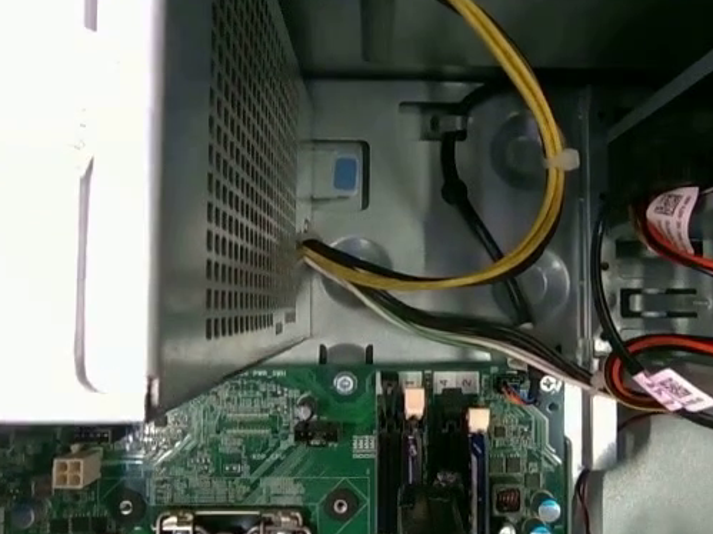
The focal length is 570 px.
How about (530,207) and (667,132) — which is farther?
(530,207)

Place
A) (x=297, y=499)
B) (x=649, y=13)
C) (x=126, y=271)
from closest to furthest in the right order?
(x=126, y=271), (x=649, y=13), (x=297, y=499)

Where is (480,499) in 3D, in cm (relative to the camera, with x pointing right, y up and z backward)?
(4.2, -7.8, -18.5)

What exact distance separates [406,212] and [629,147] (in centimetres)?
8.1

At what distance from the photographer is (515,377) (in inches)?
7.76

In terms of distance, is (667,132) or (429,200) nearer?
(667,132)

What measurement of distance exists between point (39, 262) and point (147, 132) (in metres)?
0.018

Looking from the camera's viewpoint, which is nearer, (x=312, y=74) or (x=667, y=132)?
(x=667, y=132)

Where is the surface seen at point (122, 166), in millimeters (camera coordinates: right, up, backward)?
(-25, 11, -63)

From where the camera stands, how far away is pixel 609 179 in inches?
8.07

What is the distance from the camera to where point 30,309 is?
62mm

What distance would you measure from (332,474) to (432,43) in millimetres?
152

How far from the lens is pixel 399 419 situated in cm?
19.5

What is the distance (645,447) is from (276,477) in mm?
142

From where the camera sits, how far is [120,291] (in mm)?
62

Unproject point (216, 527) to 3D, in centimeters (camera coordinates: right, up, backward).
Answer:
(-4.9, -9.1, -19.6)

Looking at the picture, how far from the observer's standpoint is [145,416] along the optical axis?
0.062 m

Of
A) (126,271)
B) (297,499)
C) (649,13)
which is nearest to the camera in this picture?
(126,271)

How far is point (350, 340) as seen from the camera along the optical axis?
212 mm

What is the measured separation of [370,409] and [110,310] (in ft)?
0.489

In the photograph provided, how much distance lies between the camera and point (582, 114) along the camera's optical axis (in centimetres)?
21.3

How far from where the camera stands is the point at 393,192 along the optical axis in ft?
0.711

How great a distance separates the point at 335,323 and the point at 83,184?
0.154 metres
